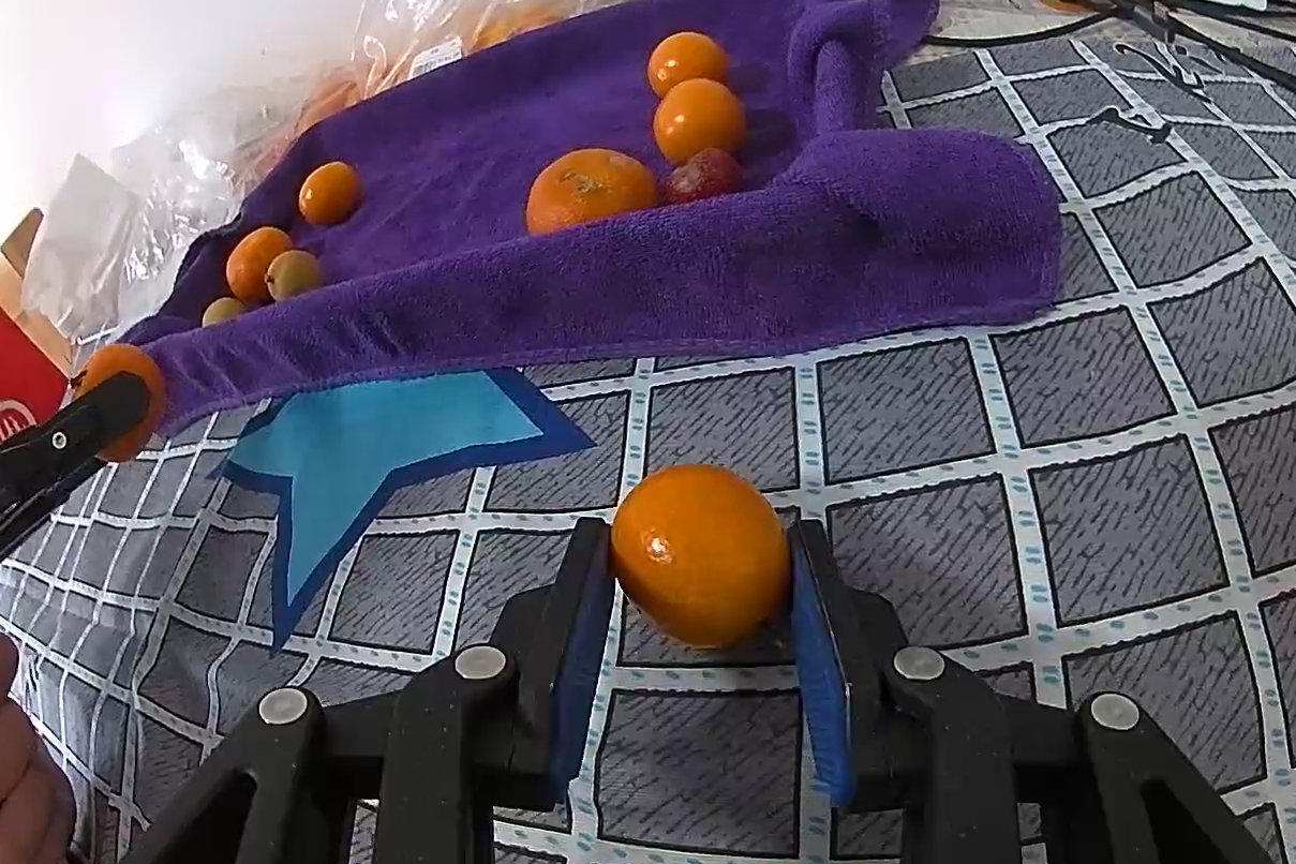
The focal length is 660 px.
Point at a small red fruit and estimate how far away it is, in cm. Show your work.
Pixel: (713, 170)
Endpoints: (662, 183), (739, 166)
Apparent size = √((739 − 662)² + (183 − 166)²) = 79 px
Physical size ≈ 2.4 cm
Distance from the camera = focal length × physical size / apparent size = 660 × 2.4 / 79 = 20.1 cm
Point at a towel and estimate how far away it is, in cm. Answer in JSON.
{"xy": [855, 228], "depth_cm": 14.4}
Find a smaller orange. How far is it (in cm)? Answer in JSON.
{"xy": [700, 117], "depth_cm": 20.4}
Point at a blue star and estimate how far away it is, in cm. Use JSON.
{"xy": [338, 451], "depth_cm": 19.3}
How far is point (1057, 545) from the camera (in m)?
0.11
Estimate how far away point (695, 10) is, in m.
0.29
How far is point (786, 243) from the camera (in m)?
0.15
